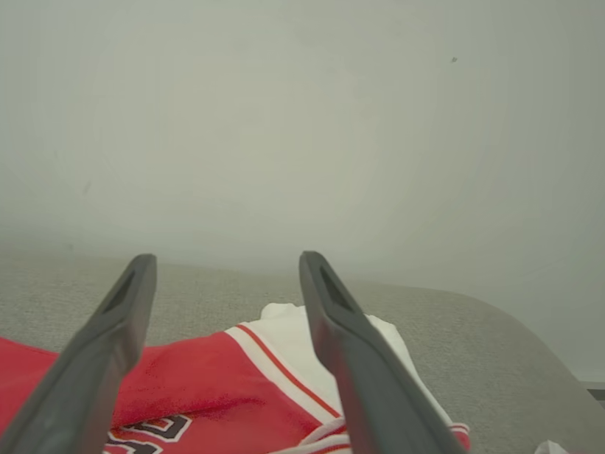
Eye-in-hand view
In this image, the depth of the pale wall @ 241,73 is roughly 15 inches.
The point at 300,4 appears at a camera distance of 15 inches.
Measured from the camera, the point at 228,60 is 15 inches away.
Looking through the camera, the point at 422,60 is about 17 inches away.
The point at 232,124 has a depth from the camera of 16 inches.
